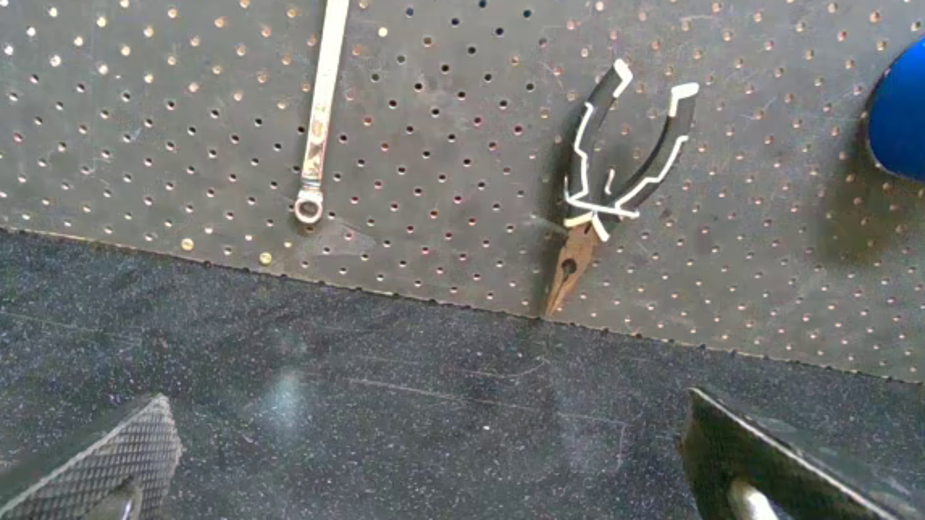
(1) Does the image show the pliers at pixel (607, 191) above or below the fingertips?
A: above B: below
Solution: A
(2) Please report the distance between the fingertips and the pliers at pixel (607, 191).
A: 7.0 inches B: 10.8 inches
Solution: B
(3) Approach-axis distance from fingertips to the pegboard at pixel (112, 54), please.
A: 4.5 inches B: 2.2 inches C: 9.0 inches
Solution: C
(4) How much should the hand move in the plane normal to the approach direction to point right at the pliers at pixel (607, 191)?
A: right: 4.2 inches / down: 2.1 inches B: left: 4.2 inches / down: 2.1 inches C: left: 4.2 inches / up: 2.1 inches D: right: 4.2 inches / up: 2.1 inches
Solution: A
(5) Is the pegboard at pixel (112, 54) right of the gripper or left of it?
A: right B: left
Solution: B
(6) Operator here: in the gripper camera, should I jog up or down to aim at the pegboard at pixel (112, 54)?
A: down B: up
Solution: B
